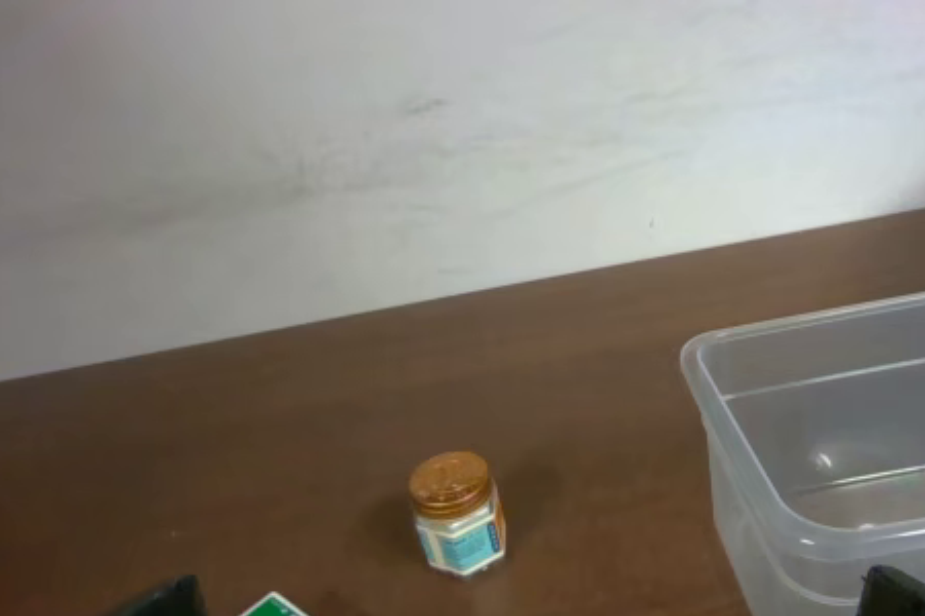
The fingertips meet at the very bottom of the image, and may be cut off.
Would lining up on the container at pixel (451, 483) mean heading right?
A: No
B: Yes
A
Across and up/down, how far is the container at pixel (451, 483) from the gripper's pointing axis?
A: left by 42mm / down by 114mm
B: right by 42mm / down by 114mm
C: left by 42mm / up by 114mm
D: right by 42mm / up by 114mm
A
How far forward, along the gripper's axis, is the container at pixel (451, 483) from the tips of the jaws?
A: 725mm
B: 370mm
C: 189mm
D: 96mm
C
